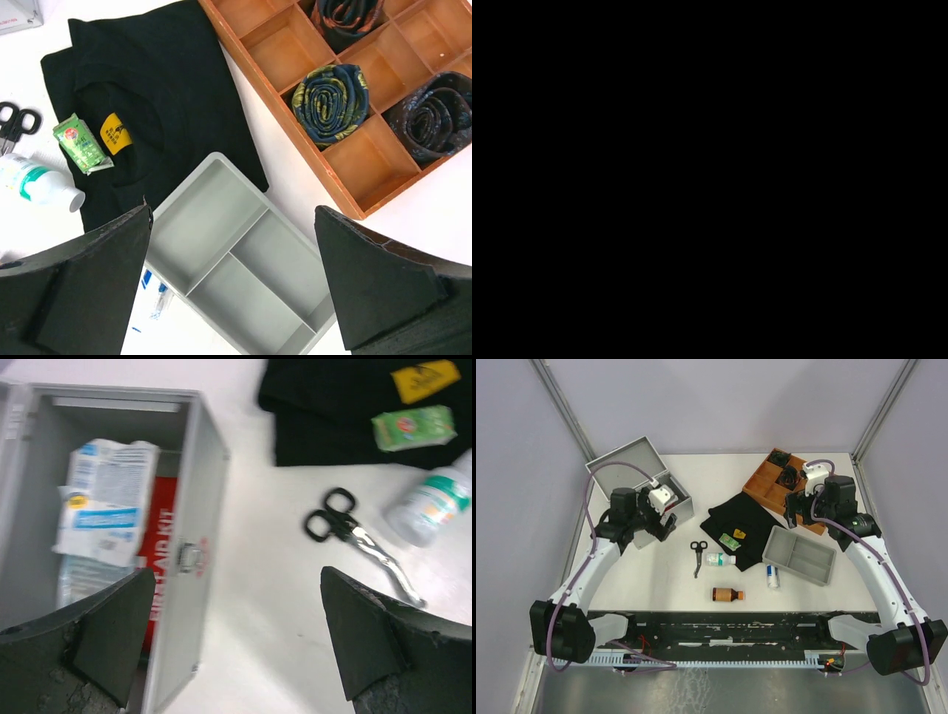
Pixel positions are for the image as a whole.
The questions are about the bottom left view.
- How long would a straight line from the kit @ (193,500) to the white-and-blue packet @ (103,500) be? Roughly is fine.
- roughly 10 centimetres
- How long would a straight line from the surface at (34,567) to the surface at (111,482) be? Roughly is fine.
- roughly 11 centimetres
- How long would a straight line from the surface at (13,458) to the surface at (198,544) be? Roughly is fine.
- roughly 17 centimetres
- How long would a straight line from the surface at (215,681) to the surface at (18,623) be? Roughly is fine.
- roughly 19 centimetres
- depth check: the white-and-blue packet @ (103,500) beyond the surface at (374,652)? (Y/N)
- Y
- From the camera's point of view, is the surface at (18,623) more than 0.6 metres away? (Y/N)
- N
